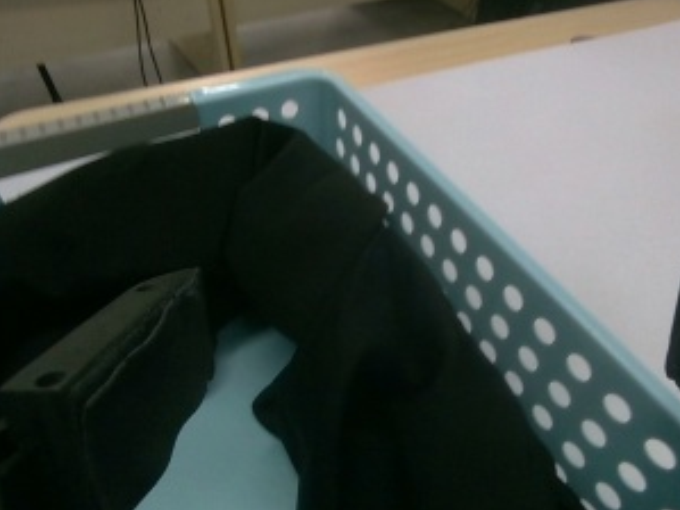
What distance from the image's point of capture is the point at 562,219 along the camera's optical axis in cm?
28.8

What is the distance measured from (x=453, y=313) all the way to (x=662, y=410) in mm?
78

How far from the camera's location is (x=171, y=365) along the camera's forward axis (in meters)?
0.080

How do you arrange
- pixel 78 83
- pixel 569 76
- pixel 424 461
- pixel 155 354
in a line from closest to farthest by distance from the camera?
pixel 155 354, pixel 424 461, pixel 569 76, pixel 78 83

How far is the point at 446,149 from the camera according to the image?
0.336 m

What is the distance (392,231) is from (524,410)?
8.6 cm

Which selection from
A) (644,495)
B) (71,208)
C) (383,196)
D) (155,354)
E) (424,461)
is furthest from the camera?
(383,196)

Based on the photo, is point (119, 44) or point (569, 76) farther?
point (119, 44)

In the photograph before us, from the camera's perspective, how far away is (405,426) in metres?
0.164

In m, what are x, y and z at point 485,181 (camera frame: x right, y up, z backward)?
(0.095, 0.048, -0.312)

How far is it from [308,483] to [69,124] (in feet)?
0.540

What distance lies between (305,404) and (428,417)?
0.134ft

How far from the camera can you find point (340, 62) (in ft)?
1.487

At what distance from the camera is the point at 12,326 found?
0.613ft

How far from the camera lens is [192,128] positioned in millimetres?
219

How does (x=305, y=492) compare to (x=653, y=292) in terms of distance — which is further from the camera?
(x=653, y=292)

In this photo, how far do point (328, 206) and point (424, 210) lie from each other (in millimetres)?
38

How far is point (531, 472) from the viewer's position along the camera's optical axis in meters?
0.150

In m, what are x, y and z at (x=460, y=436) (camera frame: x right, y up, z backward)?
(0.039, -0.058, -0.156)

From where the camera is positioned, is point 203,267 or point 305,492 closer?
point 305,492

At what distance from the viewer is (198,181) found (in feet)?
0.655

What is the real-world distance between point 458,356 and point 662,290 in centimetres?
15.7

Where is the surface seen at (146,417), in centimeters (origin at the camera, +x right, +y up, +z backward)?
(-2.7, -2.3, -7.4)
